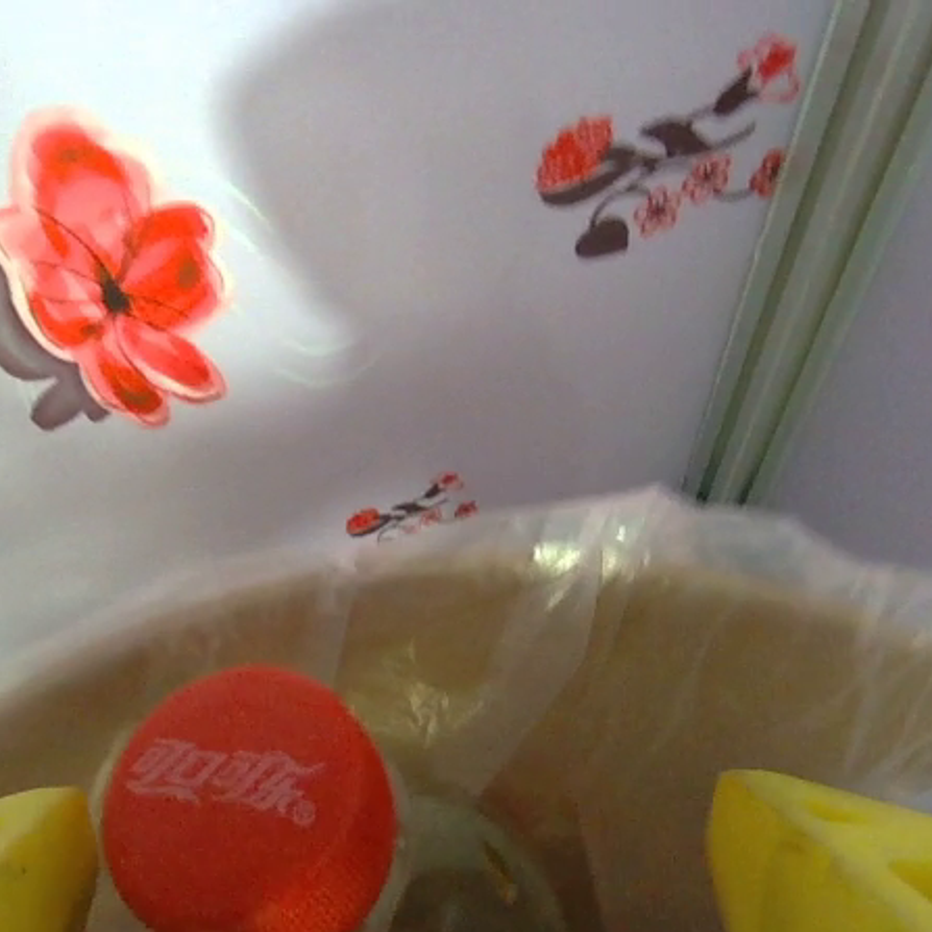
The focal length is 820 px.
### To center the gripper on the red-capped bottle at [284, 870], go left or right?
left

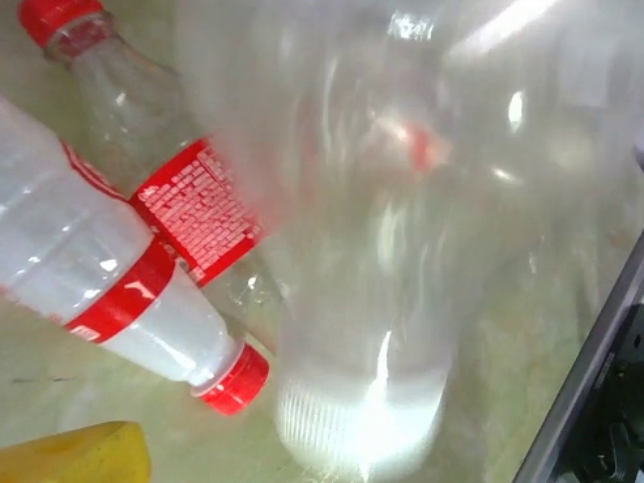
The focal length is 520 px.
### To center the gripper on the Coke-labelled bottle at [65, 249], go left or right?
left

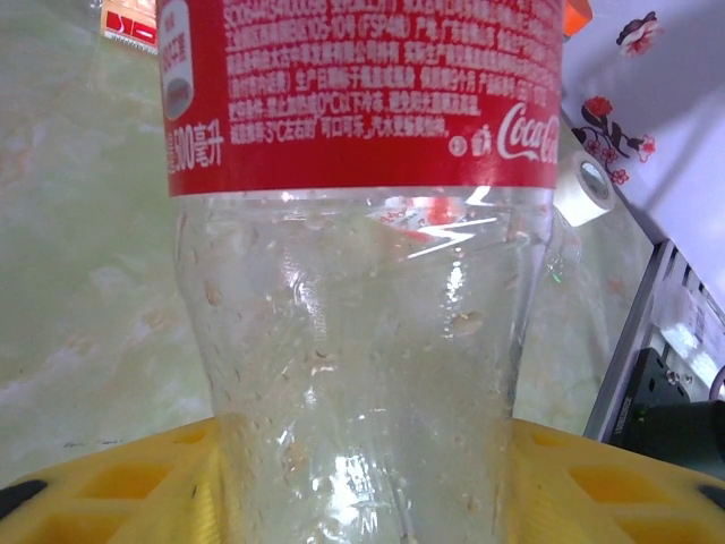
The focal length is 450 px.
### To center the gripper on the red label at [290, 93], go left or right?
left

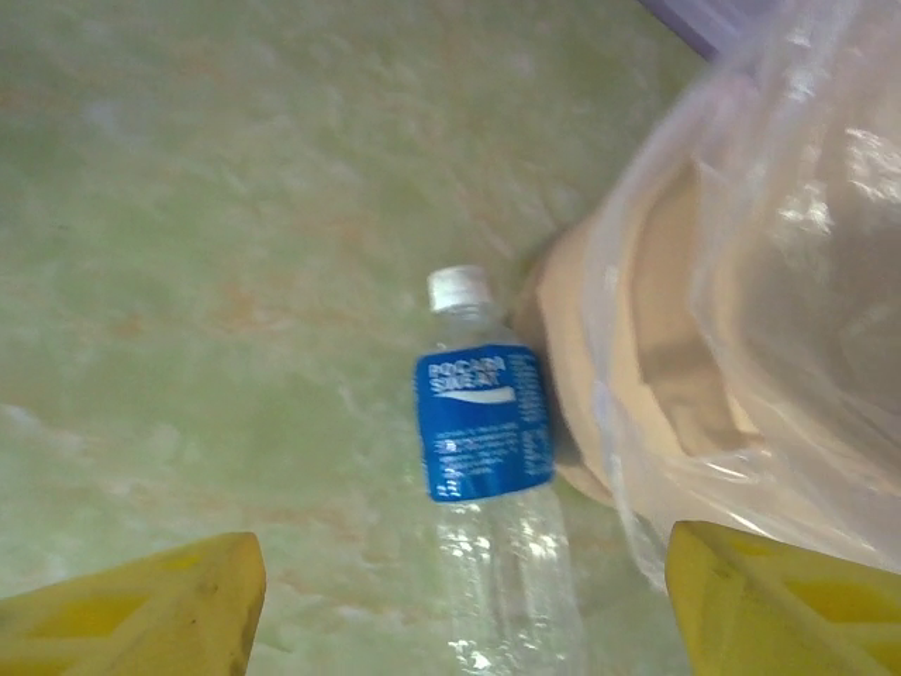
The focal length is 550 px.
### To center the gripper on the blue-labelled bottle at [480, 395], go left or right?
right

